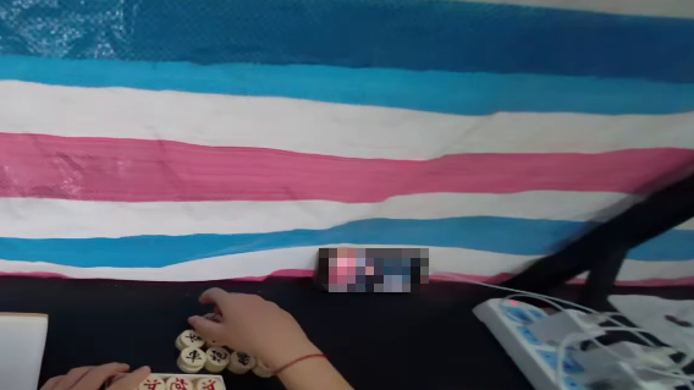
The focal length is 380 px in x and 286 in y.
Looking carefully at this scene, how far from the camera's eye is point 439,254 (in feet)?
2.202

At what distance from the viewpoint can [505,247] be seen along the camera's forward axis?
2.311 feet

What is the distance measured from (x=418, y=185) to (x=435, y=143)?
84mm

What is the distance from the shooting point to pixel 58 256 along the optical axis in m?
0.317

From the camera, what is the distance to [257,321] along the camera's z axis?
347mm

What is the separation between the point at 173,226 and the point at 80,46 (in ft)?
0.726

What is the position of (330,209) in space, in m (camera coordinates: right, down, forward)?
(-0.012, 0.019, 0.458)

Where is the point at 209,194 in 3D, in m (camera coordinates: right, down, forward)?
(-0.113, -0.006, 0.364)

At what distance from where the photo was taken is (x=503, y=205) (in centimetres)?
61.7

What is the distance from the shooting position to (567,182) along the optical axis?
2.039ft

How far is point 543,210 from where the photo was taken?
657mm

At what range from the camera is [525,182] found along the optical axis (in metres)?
0.586

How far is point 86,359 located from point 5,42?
559 mm

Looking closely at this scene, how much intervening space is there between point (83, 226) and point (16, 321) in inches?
6.47

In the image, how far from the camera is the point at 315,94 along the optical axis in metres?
0.326

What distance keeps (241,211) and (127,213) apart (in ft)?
0.385

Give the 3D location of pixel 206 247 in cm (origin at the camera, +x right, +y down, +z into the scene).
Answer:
(-13.7, 7.3, 42.4)
